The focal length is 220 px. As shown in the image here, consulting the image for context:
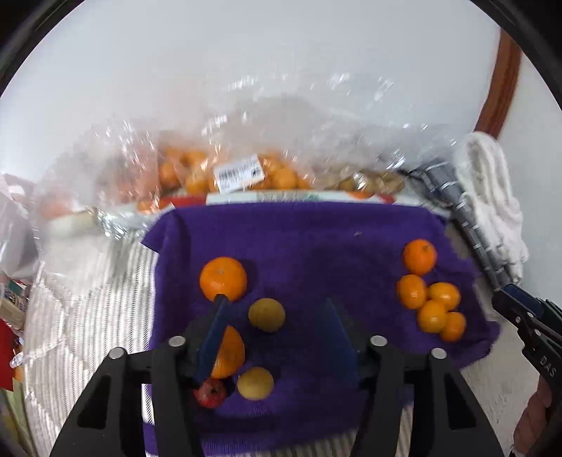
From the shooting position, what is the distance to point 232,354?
134 mm

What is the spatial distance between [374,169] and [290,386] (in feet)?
0.96

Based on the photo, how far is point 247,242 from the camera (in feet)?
0.71

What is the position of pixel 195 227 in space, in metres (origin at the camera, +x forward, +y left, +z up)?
(0.199, 0.080, 0.016)

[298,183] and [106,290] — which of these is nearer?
[106,290]

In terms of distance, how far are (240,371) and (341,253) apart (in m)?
0.15

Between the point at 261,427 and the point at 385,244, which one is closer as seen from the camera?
the point at 261,427

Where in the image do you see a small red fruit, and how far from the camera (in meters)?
(210, 393), 0.118 meters

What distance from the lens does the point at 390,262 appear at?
0.740ft

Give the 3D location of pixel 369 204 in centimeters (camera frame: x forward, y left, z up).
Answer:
(23.7, -10.8, 4.7)

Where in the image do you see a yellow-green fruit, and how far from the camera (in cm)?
(266, 315), 15.7 cm

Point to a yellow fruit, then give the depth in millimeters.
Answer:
(255,383), 126 millimeters

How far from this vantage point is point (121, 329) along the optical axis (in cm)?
15.2

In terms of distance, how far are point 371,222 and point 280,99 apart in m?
0.20

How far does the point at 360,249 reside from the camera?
9.14 inches

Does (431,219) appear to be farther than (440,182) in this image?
No

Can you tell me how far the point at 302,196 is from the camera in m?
0.23

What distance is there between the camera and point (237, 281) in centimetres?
17.0

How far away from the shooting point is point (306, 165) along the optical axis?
0.871ft

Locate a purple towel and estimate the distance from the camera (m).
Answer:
(316,246), 0.227 m

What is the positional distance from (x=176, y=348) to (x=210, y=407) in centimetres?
8.8
